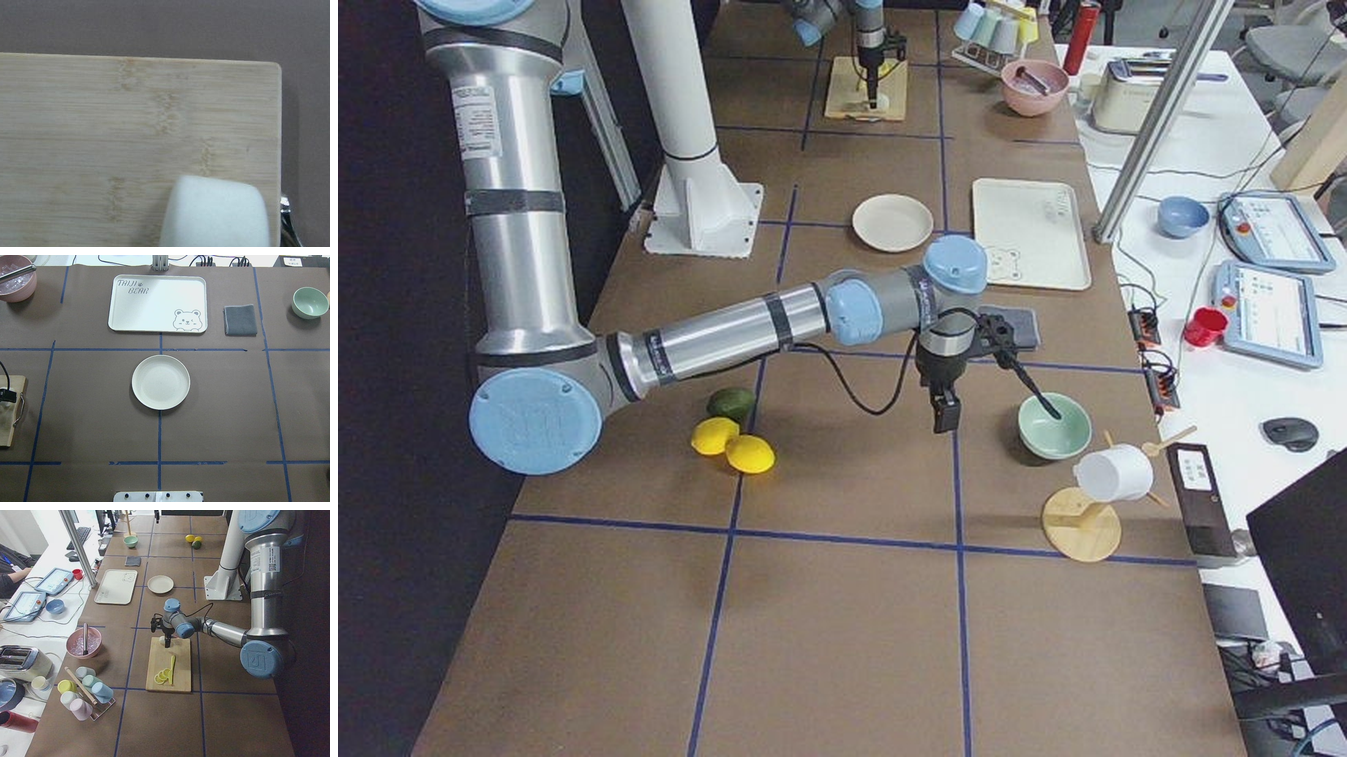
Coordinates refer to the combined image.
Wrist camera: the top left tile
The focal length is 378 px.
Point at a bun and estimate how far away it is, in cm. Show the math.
Pixel: (214, 232)
Opposite edges: (162, 226), (269, 226)
Size in the image = 269 - 162 = 107 px
Physical size: about 3.8 cm
Distance from the camera = focal length * physical size / size in the image = 378 * 3.8 / 107 = 13.4 cm
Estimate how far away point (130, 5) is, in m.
0.191
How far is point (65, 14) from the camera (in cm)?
19.1
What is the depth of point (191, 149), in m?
0.167
